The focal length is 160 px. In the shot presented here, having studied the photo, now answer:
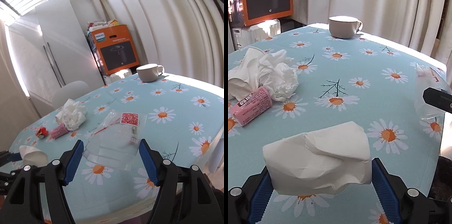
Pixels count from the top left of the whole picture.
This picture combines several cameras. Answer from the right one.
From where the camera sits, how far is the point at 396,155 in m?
0.194

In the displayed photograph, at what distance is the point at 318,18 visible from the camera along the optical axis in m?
1.048

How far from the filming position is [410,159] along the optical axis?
0.191 meters

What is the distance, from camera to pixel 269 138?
0.637 feet

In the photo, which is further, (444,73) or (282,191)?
(444,73)

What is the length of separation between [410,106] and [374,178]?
208 mm

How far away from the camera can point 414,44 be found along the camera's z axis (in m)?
0.764

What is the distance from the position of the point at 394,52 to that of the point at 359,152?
464 mm

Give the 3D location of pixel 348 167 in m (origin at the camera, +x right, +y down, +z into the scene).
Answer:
(0.006, 0.035, 0.098)

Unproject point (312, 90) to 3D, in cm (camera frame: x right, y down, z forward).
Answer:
(-4.7, -3.8, 27.7)

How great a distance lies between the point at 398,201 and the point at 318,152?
0.056 metres

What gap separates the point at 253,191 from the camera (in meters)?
0.069

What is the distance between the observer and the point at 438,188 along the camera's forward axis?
0.528m

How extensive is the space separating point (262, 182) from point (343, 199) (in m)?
0.099

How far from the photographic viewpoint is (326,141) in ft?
0.329

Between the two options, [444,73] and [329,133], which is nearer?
[329,133]

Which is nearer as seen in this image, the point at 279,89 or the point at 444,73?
the point at 279,89

